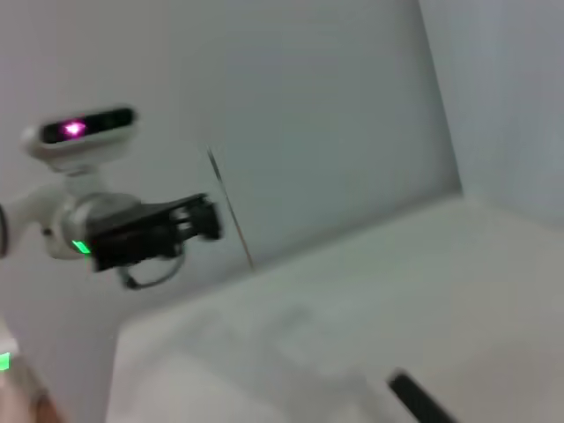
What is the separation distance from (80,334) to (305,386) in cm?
43.5

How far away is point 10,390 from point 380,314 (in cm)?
210.4

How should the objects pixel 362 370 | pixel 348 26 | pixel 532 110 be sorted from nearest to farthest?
pixel 362 370 < pixel 532 110 < pixel 348 26

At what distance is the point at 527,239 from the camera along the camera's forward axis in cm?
69.9

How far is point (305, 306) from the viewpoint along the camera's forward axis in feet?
2.328

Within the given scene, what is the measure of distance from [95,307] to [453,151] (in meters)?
0.617

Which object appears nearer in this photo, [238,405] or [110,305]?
[238,405]

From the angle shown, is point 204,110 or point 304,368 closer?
point 304,368

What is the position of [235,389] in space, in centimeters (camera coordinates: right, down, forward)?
(-5.7, 19.2, 58.6)

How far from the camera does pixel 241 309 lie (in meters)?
0.757

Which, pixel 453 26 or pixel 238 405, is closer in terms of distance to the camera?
pixel 238 405

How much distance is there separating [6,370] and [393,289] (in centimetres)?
179.5

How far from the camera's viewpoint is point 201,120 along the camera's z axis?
771mm

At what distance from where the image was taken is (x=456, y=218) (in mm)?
825

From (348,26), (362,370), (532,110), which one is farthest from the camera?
(348,26)

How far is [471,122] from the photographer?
2.590 feet

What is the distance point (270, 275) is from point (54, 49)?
1.437 ft

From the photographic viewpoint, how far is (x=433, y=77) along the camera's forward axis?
0.832 m

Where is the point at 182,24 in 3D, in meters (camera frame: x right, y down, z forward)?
(-0.143, -0.259, 0.734)

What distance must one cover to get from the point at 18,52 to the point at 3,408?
1873 millimetres

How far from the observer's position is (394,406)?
48.4 centimetres

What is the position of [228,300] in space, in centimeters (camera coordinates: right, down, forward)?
(-8.8, 13.0, 79.4)

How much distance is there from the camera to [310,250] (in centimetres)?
87.4
